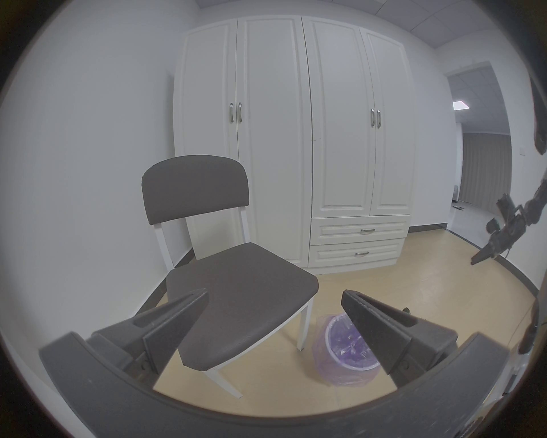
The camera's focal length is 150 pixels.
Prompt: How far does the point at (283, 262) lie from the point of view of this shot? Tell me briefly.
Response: Roughly 48.3 cm.

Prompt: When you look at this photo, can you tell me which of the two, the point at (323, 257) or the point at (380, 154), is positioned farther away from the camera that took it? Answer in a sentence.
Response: It's the point at (323, 257).

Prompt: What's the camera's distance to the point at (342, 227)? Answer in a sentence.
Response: It's about 87.8 cm away.

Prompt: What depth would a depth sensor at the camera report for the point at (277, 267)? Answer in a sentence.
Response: It's 46.0 cm away.

